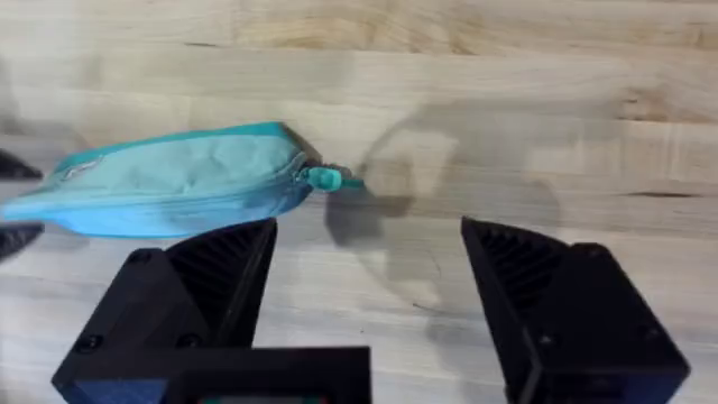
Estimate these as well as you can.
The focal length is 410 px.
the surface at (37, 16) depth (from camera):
37.4 cm
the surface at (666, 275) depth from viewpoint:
33.8 cm
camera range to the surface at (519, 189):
34.4 cm
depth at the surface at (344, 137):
35.5 cm
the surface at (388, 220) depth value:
35.9 cm
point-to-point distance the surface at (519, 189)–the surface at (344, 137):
15.4 cm
